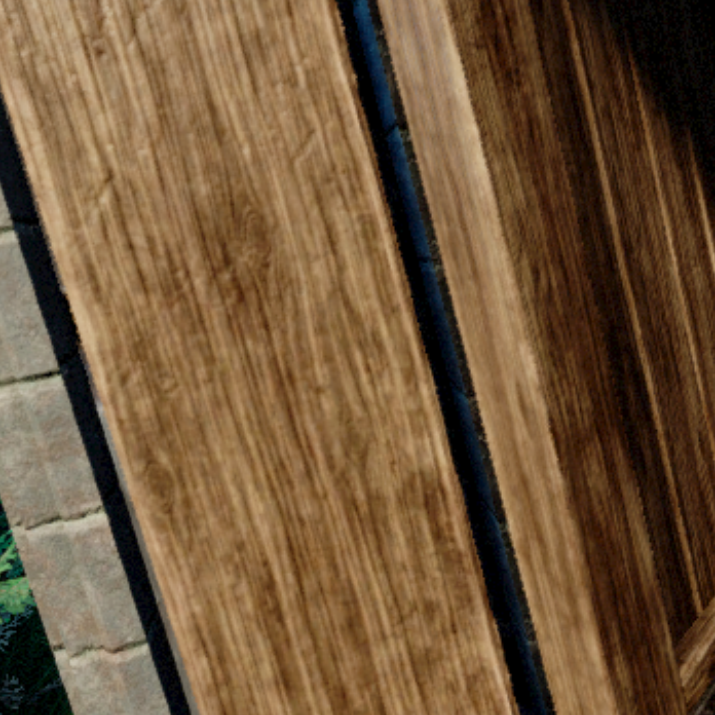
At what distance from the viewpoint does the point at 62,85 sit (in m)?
0.66

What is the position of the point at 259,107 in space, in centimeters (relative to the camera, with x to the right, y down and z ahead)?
(-11, -27, 68)

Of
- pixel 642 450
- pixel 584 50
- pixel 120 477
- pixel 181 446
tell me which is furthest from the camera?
pixel 120 477

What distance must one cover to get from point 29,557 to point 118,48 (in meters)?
0.66

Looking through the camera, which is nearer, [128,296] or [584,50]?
[128,296]

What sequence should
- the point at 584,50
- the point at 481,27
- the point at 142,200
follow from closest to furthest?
1. the point at 481,27
2. the point at 142,200
3. the point at 584,50

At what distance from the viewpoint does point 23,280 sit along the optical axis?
31.3 inches

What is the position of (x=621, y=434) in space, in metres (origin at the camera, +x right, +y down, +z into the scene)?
(0.31, 0.09, 0.79)

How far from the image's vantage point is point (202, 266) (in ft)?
2.33

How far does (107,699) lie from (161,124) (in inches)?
29.4

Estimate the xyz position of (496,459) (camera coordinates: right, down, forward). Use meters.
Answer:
(0.16, 0.11, 0.78)

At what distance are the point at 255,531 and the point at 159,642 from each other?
298 millimetres

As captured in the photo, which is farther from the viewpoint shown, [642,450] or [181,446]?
[642,450]

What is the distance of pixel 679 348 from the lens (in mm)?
936

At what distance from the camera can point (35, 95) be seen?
0.66m

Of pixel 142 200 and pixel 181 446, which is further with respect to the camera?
pixel 181 446

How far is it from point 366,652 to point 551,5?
81 cm

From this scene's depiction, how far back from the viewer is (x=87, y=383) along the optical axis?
2.98 ft

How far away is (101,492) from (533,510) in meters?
0.53

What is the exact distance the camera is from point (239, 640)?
80cm

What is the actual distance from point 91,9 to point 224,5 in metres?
0.14

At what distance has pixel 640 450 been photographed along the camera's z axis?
876 mm

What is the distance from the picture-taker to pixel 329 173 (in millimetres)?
708
